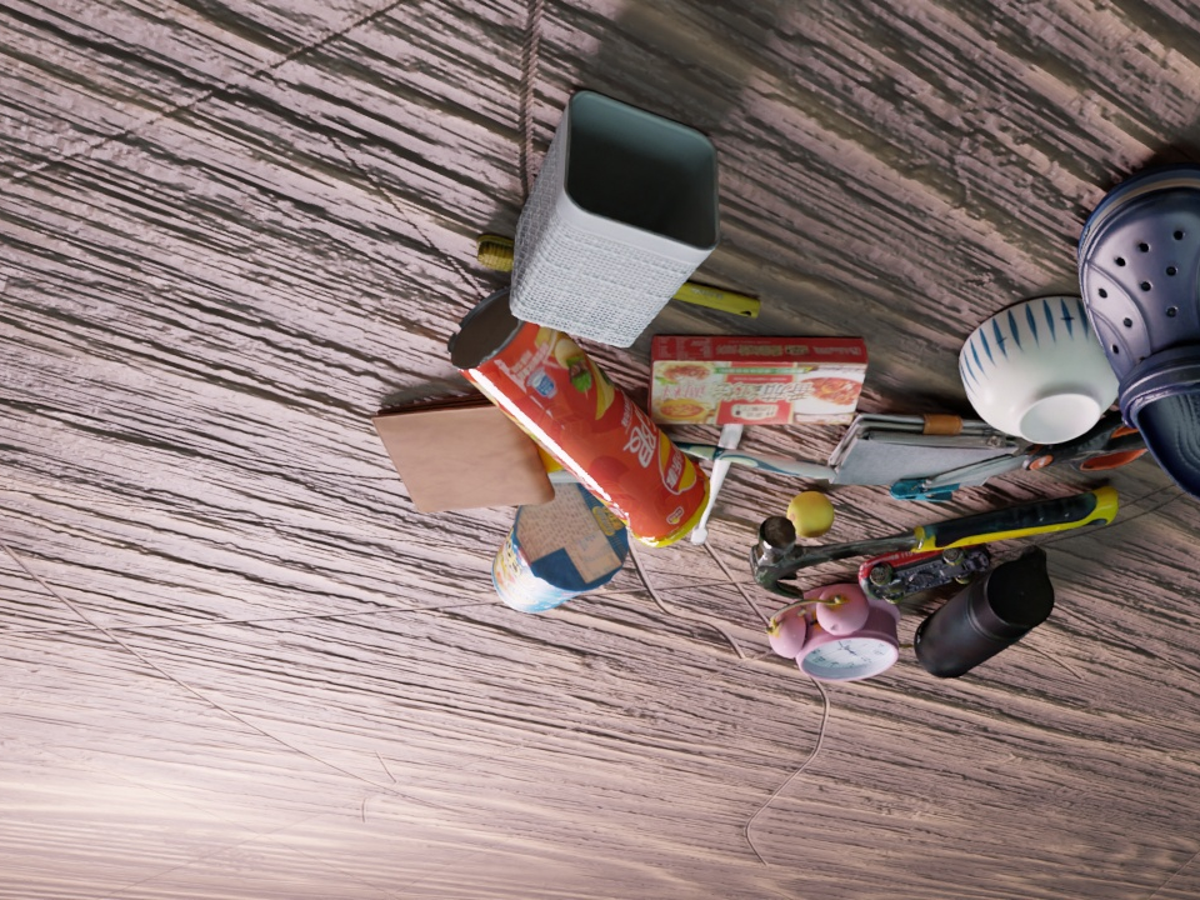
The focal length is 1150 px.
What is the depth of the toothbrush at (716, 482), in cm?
94.7
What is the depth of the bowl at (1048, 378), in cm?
81.5
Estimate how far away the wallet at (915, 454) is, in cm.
90.2
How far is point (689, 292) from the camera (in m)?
0.733
